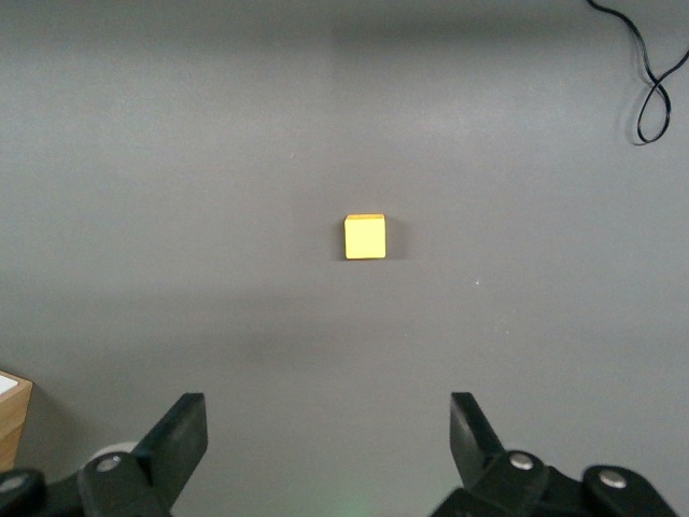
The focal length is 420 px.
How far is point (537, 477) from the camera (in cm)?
9.8
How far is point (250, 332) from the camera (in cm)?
61.8
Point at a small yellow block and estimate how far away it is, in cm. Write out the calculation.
Pixel: (364, 228)
Endpoints: (364, 215), (366, 258)
Size in pixels = √((366 − 364)² + (258 − 215)²) = 43 px
Actual size ≈ 5.4 cm
Distance from the camera = focal length × actual size / size in pixels = 420 × 5.4 / 43 = 52.7 cm
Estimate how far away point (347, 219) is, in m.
0.536
